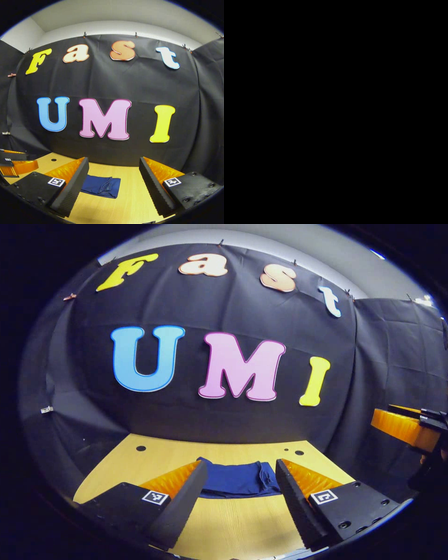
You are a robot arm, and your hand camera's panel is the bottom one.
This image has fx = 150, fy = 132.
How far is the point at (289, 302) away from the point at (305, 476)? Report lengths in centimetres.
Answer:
They're about 58.5 centimetres apart.
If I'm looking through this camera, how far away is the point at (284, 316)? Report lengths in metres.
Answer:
Looks like 0.431 metres.
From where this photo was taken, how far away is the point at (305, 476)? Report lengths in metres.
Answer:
Maybe 0.077 metres.
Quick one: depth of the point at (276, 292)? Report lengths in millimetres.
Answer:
Close to 400 millimetres.
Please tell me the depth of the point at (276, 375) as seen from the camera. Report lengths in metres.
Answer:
Around 0.501 metres.
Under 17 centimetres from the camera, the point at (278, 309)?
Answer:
Nope
